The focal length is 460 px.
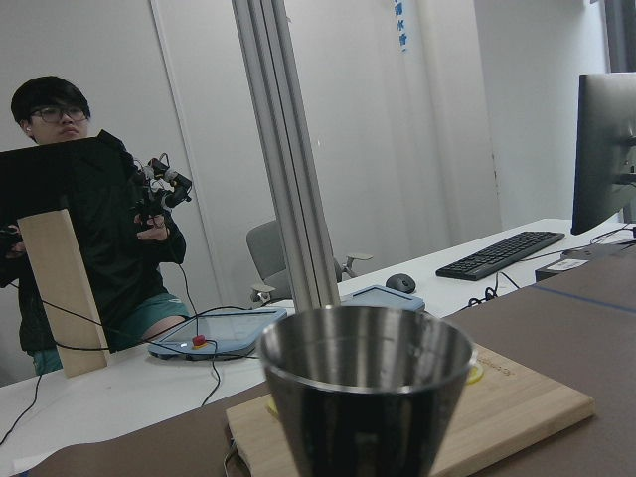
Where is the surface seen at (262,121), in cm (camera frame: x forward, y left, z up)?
(59.5, 7.2, 15.4)

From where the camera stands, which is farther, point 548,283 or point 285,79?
point 548,283

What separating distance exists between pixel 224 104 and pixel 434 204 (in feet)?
4.372

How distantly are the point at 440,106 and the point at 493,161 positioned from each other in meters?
0.446

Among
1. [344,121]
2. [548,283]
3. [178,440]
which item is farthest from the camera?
[344,121]

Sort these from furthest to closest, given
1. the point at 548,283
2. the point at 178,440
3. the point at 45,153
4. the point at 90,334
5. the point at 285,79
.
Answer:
1. the point at 90,334
2. the point at 45,153
3. the point at 548,283
4. the point at 285,79
5. the point at 178,440

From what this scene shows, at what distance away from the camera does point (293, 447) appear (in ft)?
0.860

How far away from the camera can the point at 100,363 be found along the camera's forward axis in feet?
3.725

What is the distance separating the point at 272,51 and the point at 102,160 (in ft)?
2.220

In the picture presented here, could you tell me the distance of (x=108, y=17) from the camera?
7.302ft

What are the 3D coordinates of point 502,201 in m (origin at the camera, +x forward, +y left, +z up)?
(2.415, -0.960, 0.209)

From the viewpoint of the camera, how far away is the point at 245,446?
48.2cm

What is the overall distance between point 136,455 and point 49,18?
7.526 ft

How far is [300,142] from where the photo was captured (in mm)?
616

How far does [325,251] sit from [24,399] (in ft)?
2.774

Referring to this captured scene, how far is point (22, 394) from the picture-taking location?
107.2cm

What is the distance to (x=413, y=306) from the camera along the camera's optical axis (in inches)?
40.86

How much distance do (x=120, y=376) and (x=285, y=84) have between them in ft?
2.637

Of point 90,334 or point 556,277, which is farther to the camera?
point 90,334

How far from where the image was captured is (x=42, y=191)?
1054mm

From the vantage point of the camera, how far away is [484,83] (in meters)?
2.308

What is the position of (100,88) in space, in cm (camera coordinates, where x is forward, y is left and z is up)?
(223.7, 105.5, 73.8)

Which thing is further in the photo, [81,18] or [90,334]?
[81,18]
